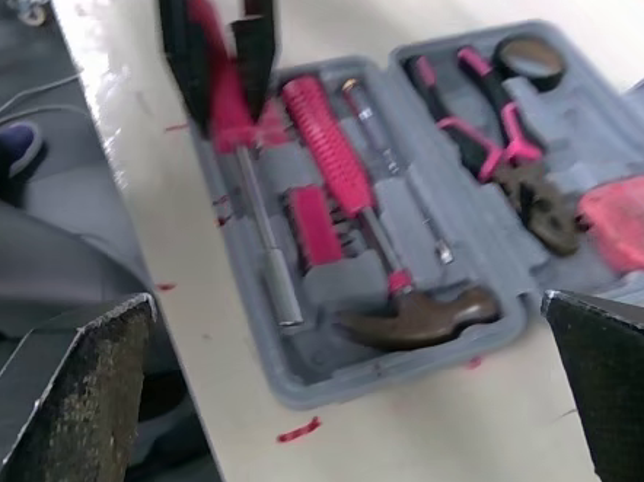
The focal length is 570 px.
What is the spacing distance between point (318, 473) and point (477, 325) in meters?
0.10

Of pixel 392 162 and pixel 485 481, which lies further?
pixel 392 162

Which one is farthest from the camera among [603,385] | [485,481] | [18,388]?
[485,481]

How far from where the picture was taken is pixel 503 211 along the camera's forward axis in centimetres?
29.4

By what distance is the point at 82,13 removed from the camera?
15.92 inches

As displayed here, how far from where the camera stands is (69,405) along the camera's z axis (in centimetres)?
6.6

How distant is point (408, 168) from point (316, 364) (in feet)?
0.40

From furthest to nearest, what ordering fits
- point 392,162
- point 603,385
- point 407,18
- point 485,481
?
point 407,18 → point 392,162 → point 485,481 → point 603,385

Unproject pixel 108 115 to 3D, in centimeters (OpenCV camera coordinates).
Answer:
(-13.1, -7.6, 34.7)

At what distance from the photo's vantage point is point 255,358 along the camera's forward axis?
0.833ft

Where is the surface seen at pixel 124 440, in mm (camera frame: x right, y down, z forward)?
(-30, 31, 84)

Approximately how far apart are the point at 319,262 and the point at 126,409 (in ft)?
0.61

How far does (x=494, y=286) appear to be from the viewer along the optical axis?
267 millimetres

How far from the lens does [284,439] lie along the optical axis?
23.2 centimetres

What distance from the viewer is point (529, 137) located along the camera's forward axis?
0.32 metres

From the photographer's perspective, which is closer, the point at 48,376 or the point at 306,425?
the point at 48,376

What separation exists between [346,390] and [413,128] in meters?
0.16

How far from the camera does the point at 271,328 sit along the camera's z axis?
245mm

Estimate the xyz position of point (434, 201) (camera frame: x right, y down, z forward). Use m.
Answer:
(0.057, -0.019, 0.294)

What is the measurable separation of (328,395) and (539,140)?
0.19m

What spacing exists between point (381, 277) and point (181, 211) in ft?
0.37

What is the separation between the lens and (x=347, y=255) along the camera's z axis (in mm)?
275

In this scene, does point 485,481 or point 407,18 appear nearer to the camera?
point 485,481
